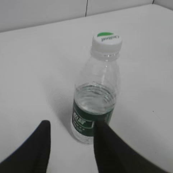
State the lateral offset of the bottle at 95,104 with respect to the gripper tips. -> Right by 32 millimeters.
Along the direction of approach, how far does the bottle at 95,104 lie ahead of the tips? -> About 105 millimeters.
